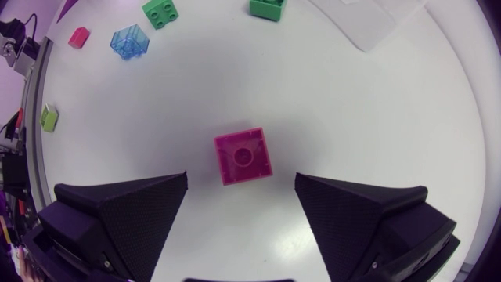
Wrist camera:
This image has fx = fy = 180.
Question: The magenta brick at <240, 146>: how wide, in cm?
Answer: ~3 cm

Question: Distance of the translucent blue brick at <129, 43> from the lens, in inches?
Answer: ~5 in

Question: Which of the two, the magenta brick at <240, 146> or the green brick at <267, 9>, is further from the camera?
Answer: the green brick

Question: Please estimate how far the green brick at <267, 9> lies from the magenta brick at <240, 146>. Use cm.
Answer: ~13 cm

